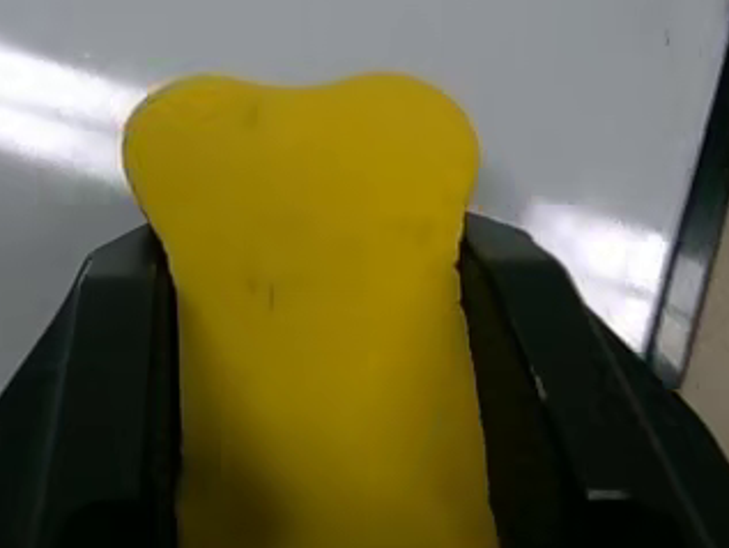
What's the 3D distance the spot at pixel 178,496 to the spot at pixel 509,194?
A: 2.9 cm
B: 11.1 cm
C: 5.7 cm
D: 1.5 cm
C

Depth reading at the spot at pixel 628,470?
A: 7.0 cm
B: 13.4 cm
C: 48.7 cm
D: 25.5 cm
A

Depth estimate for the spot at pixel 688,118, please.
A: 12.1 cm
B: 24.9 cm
A

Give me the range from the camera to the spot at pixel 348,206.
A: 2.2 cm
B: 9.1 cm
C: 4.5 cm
B

